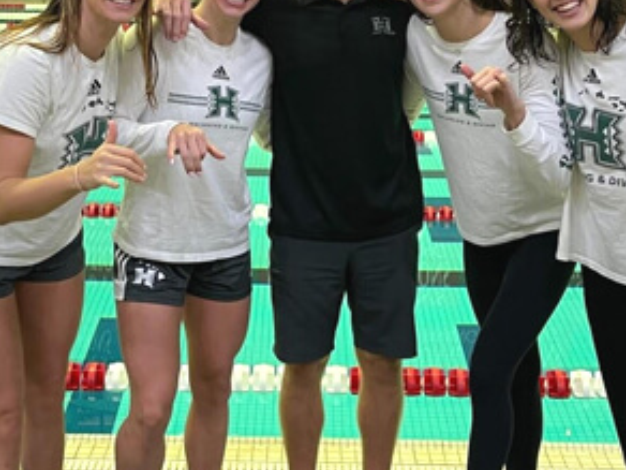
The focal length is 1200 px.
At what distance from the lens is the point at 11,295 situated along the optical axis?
7.64 ft

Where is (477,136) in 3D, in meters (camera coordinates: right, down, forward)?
(0.35, -0.21, 2.56)

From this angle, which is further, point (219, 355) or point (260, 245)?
point (260, 245)

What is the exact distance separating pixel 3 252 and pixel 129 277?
0.30m

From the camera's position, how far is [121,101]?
2.47 meters

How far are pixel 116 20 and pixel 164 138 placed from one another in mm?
243

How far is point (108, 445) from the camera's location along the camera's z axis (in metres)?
3.42

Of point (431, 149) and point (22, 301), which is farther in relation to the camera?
point (431, 149)

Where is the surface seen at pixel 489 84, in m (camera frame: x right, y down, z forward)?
(0.33, -0.28, 2.25)

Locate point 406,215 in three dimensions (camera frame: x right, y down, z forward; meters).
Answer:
(0.21, -0.04, 2.68)

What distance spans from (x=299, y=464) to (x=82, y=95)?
1013 mm

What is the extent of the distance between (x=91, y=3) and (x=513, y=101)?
32.4 inches

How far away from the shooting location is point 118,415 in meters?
4.28

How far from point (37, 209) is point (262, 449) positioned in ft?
4.78

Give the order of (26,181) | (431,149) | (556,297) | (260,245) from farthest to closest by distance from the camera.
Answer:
(431,149) > (260,245) > (556,297) > (26,181)

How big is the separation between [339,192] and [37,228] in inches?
25.8

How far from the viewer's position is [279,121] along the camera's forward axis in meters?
2.62

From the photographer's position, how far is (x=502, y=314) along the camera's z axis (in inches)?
97.6

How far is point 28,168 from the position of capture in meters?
2.23

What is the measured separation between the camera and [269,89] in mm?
2597

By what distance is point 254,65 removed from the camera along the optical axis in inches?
101

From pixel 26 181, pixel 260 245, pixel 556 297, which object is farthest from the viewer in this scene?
pixel 260 245
